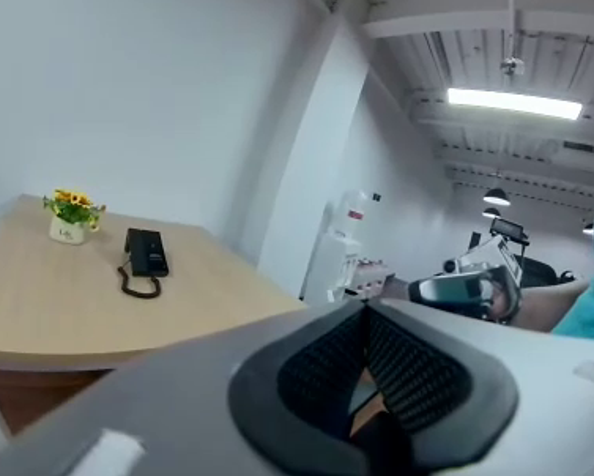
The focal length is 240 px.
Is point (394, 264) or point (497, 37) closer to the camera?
point (497, 37)

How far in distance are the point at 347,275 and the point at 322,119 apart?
4.162ft

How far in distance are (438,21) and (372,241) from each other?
2.57 metres

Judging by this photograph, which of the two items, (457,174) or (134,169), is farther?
(457,174)

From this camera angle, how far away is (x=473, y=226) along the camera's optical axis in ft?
12.34

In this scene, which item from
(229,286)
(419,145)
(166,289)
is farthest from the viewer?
(419,145)

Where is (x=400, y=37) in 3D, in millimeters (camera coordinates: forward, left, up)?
(1576, -898, 1871)

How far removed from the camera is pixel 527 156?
2597 millimetres

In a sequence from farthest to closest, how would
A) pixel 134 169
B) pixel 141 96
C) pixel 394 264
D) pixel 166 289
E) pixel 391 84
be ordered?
pixel 394 264, pixel 391 84, pixel 134 169, pixel 141 96, pixel 166 289

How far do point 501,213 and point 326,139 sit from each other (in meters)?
4.45

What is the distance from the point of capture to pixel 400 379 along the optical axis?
0.09 meters

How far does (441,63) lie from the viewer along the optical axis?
1665 mm

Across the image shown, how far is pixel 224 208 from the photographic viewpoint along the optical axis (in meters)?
1.53

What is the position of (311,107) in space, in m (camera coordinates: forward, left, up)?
(1.358, -0.063, 0.812)

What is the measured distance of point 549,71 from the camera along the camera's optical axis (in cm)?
100.2

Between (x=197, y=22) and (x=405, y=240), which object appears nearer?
(x=197, y=22)

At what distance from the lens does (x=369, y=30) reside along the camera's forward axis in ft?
4.36

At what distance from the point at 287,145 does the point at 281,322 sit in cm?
145.6

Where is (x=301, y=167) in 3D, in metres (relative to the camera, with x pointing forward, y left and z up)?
(1.497, -0.021, 0.448)

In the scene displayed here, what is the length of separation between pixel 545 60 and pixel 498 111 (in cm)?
104.9

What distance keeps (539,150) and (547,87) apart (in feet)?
5.38

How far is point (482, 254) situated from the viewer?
0.25 meters

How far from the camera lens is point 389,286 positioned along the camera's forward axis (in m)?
3.56
